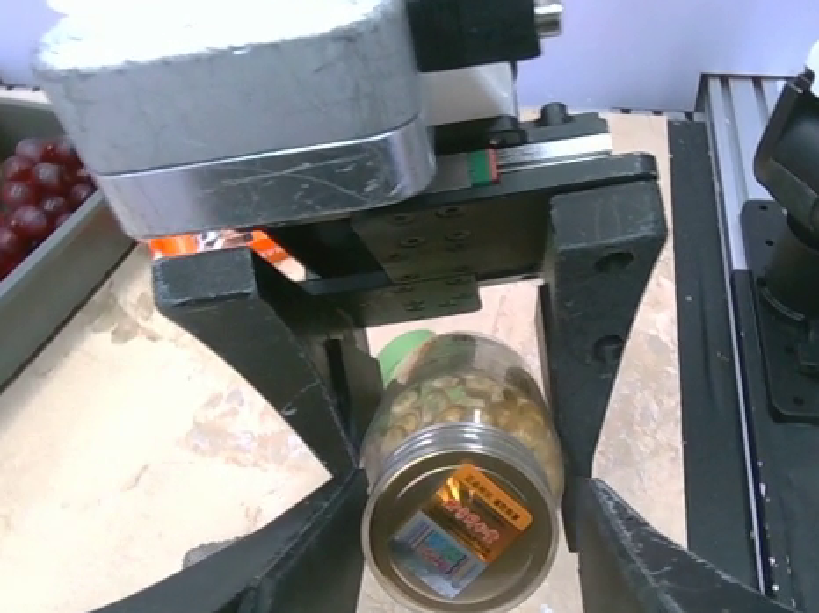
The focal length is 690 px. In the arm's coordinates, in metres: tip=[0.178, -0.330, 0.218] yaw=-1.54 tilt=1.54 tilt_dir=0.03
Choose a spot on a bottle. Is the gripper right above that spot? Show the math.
Bottle: pixel (461, 450)
Where the gripper would land: (472, 497)
Error right in the image ~ 0.000 m
Error up in the image ~ -0.001 m
Image right, in the arm's axes = (cos(yaw), sin(yaw)) = (cos(-1.54), sin(-1.54)) = (0.031, -1.000)
Image up, in the arm's axes = (-sin(yaw), cos(yaw)) = (1.000, 0.031)
Move = error right * image right + error up * image up = 0.000 * (0.031, -1.000) + (-0.001) * (1.000, 0.031) = (-0.001, 0.000) m
Target = tip + move = (0.178, -0.330) + (-0.001, 0.000) = (0.177, -0.330) m
Distance to move = sqrt((-0.001)**2 + 0.000**2) = 0.001 m
Lined up (within 0.02 m)? 0.001 < 0.02, so yes
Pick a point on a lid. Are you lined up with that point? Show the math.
Lid: pixel (477, 591)
Where the gripper would land: (472, 497)
Error right in the image ~ 0.001 m
Error up in the image ~ -0.019 m
Image right, in the arm's axes = (cos(yaw), sin(yaw)) = (cos(-1.54), sin(-1.54)) = (0.031, -1.000)
Image up, in the arm's axes = (-sin(yaw), cos(yaw)) = (1.000, 0.031)
Move = error right * image right + error up * image up = 0.001 * (0.031, -1.000) + (-0.019) * (1.000, 0.031) = (-0.019, -0.002) m
Target = tip + move = (0.178, -0.330) + (-0.019, -0.002) = (0.159, -0.332) m
Distance to move = sqrt((-0.019)**2 + (-0.002)**2) = 0.019 m
Lined up (within 0.02 m)? 0.019 < 0.02, so yes
